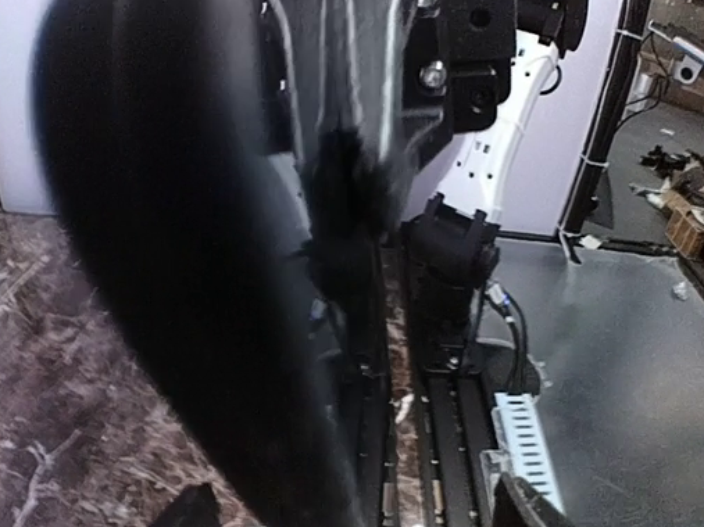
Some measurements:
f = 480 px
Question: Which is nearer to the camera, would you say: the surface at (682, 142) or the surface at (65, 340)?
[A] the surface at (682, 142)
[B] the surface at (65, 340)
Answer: B

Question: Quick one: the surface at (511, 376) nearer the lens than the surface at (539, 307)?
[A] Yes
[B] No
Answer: A

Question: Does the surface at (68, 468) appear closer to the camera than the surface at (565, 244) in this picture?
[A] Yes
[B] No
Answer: A

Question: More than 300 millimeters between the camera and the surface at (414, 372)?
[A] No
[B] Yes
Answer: B

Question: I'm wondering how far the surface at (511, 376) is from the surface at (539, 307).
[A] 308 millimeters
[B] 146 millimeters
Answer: B

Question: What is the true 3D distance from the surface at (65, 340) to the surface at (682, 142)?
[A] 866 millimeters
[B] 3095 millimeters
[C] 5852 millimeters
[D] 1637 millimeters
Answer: C

